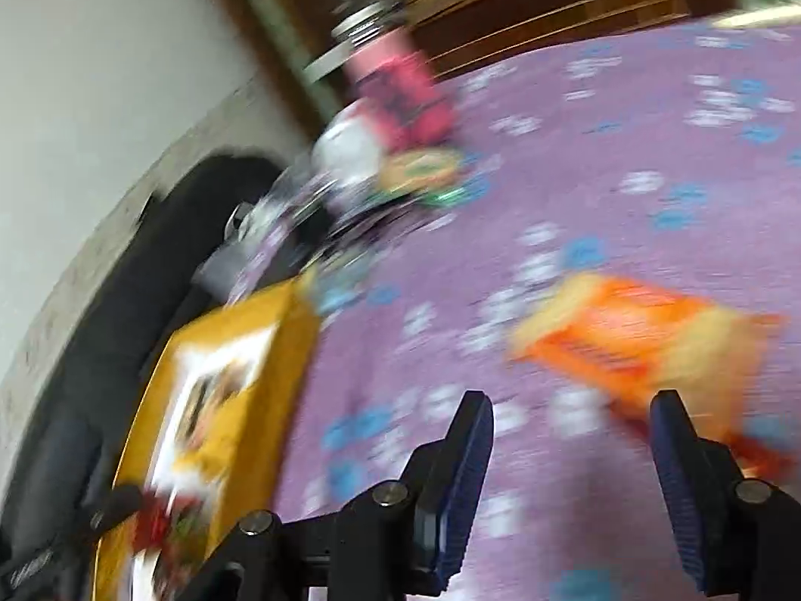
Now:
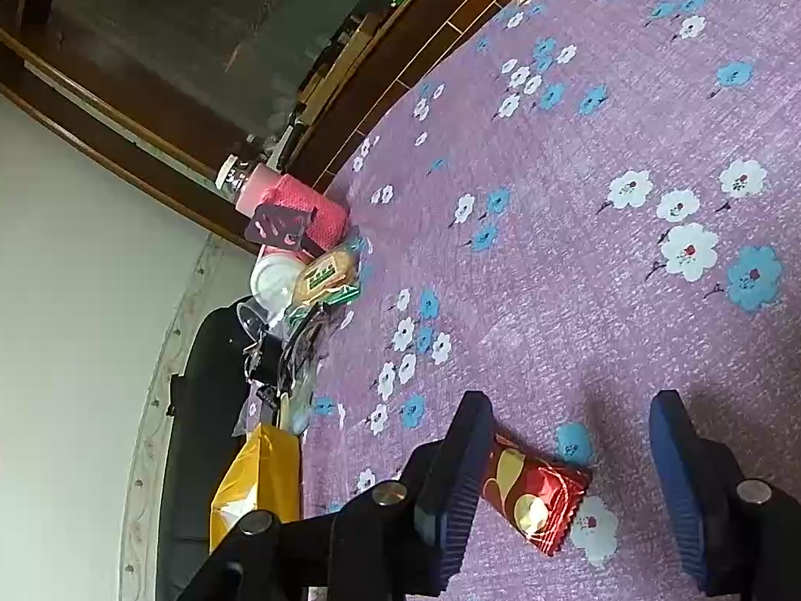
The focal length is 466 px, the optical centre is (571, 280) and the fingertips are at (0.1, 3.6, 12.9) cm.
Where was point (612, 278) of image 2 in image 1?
out of view
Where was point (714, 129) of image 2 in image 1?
out of view
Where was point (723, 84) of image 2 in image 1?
out of view
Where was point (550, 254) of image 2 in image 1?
[755, 266]
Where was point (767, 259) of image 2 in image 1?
out of view
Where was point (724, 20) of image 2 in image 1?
out of view
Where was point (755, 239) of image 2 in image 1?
out of view
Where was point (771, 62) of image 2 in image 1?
out of view
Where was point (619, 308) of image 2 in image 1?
out of view
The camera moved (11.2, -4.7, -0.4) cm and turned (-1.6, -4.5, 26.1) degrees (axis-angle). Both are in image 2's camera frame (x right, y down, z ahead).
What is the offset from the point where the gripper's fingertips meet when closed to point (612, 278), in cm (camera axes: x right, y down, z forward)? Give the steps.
In image 1: out of view, so can't triangulate
Depth ≈ 19.4 cm
Right of the camera = (x - centre x) × depth / focal length = (612 - 571) × 19.4 / 466 = 1.7 cm
Down from the camera = (y - centre y) × depth / focal length = (278 - 280) × 19.4 / 466 = -0.1 cm
Offset = (right, down, depth) - fingertips = (1.7, -0.1, 19.4) - (0.1, 3.6, 12.9) = (1.6, -3.7, 6.5) cm
If I closed now, would that point be between the fingertips? no
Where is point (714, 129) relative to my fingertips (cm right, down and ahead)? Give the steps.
In image 1: out of view, so can't triangulate
Depth ≈ 18.7 cm
Right of the camera ≈ 6.1 cm
Down from the camera ≈ -6.5 cm
Offset = (right, down, depth) - fingertips = (6.1, -6.5, 18.7) - (0.1, 3.6, 12.9) = (6.0, -10.1, 5.8) cm
If I closed now, would that point be between the fingertips? no
